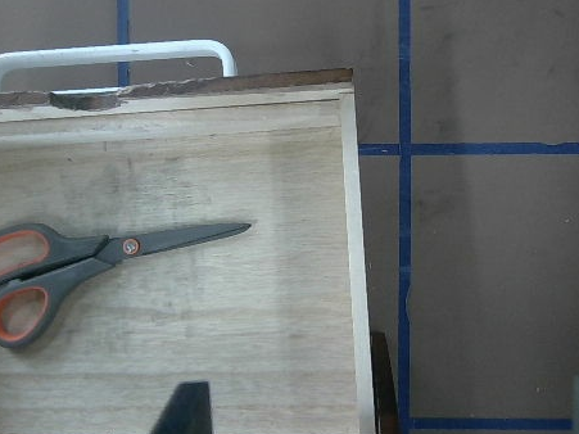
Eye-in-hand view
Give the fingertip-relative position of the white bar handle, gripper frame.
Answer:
9.2 inches to the left, 4.1 inches up, 9.0 inches forward
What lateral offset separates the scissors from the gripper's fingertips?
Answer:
8.5 inches to the left
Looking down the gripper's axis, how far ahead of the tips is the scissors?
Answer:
8.9 inches
